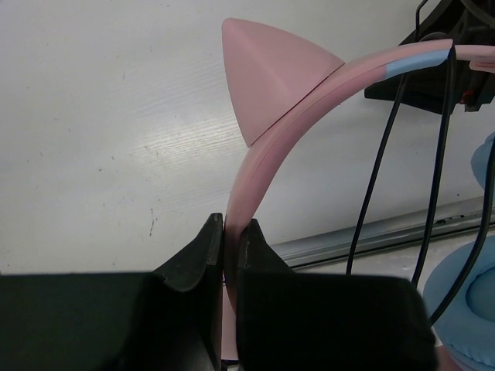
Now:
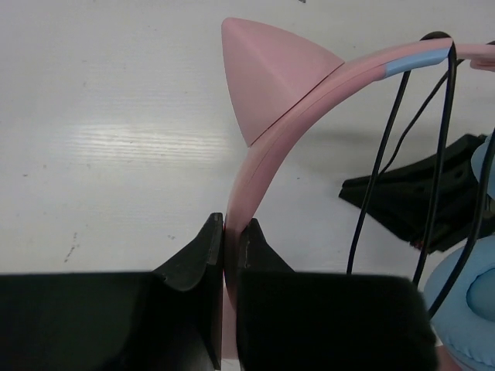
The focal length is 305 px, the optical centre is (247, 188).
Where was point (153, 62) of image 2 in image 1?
[175, 38]
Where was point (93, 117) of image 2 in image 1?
[139, 104]
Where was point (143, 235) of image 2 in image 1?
[207, 198]
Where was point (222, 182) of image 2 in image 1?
hidden
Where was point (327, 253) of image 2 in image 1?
[389, 176]
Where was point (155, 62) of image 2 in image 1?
[177, 37]
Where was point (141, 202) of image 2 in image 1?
[198, 169]
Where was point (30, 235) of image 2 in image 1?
[117, 219]
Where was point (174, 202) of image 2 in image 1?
[227, 162]
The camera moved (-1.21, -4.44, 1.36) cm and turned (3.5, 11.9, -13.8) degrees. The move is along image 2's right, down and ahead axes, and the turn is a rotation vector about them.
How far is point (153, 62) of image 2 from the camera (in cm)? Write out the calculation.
In image 1: (175, 38)
Lens distortion: small
Without the rotation = (175, 38) rotated by (-3.5, -11.9, 13.8) degrees = (146, 31)
Shift in y = 31 - 62 = -31 px
Pixels from centre = 31 - 188 = -157 px
Depth = (focal length * move down - pixels from centre * move ahead) / shift = (305 * (-4.44) - (-157) * 1.36) / (-31) = (-1354.2 - (-213.52)) / (-31) = -1140.68 / (-31) = 36.8 cm
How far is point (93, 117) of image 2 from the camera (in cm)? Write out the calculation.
In image 1: (139, 104)
Lens distortion: small
Without the rotation = (139, 104) rotated by (-3.5, -11.9, 13.8) degrees = (88, 84)
Shift in y = 84 - 117 = -33 px
Pixels from centre = 84 - 188 = -104 px
Depth = (focal length * move down - pixels from centre * move ahead) / shift = (305 * (-4.44) - (-104) * 1.36) / (-33) = (-1354.2 - (-141.44)) / (-33) = -1212.76 / (-33) = 36.8 cm
